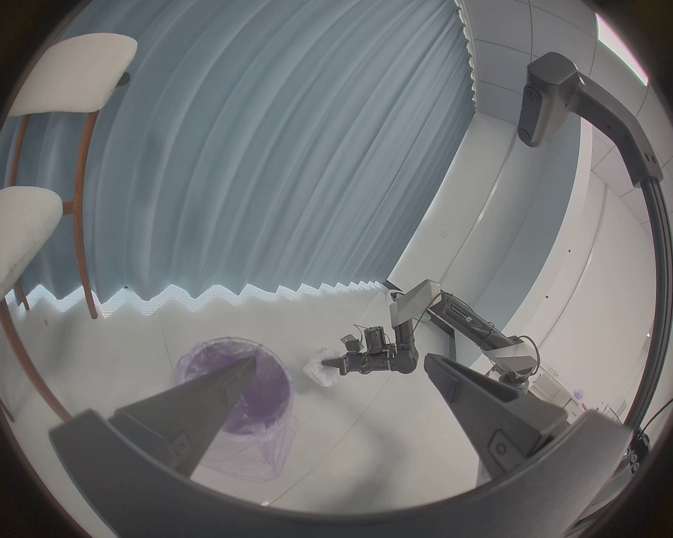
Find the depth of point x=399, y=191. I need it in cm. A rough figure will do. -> 140
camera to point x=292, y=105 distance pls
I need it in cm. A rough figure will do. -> 55
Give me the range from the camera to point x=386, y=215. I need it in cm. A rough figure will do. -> 146
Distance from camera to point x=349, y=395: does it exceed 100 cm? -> No
